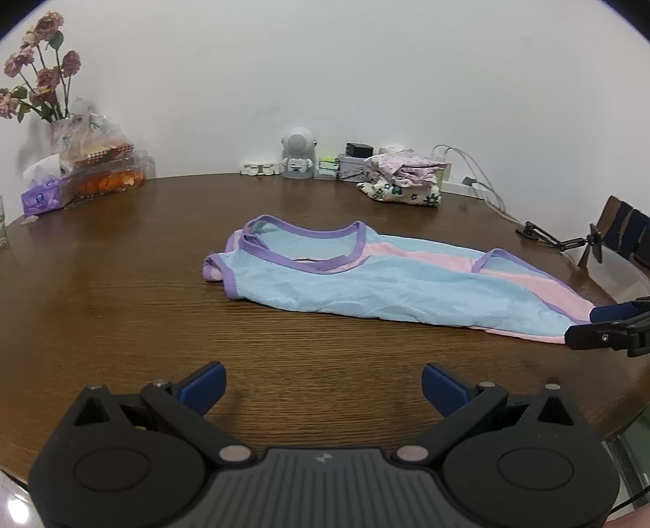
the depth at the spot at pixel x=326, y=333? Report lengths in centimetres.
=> 25.6 centimetres
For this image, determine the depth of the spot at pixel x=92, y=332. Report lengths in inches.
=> 8.8 inches
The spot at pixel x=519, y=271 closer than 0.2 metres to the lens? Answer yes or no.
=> no
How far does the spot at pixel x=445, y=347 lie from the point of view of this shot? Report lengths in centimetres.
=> 25.1 centimetres
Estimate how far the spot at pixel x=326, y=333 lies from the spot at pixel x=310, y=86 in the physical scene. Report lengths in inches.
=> 26.5 inches
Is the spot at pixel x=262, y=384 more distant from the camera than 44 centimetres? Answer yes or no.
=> no
